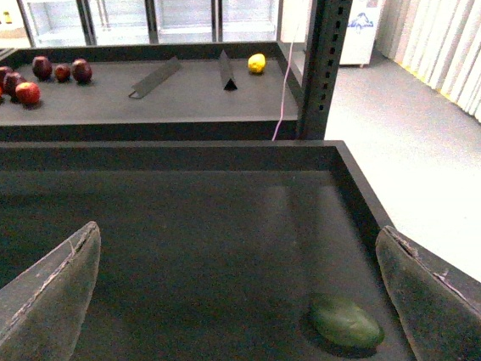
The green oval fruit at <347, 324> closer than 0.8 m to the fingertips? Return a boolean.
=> true
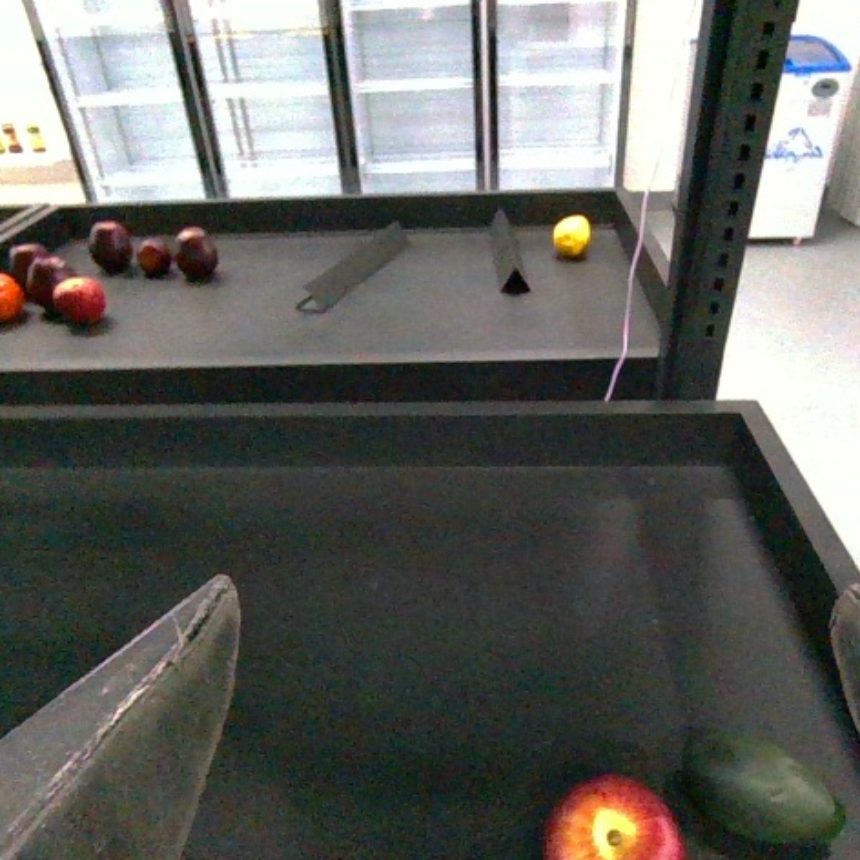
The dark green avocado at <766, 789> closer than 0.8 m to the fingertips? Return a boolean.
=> true
